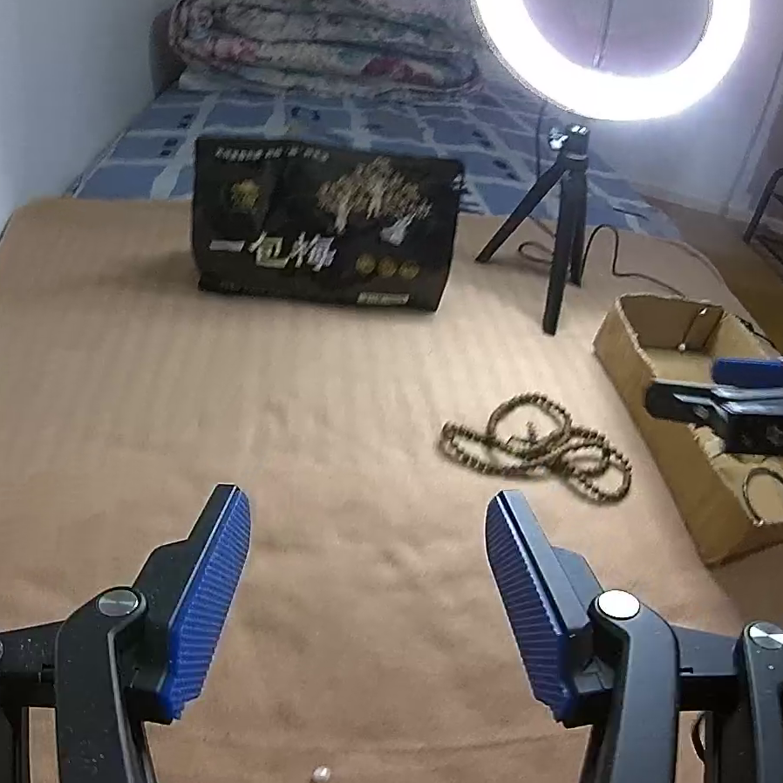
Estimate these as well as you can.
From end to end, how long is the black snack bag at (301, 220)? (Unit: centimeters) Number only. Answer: 23
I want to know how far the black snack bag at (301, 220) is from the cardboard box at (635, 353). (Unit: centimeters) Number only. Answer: 31
